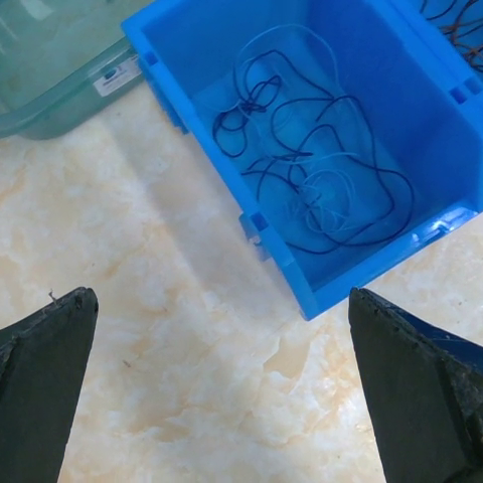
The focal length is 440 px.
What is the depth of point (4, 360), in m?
0.087
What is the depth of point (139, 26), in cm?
29.6
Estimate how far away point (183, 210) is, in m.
0.386
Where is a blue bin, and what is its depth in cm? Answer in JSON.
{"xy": [265, 69], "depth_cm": 39.3}
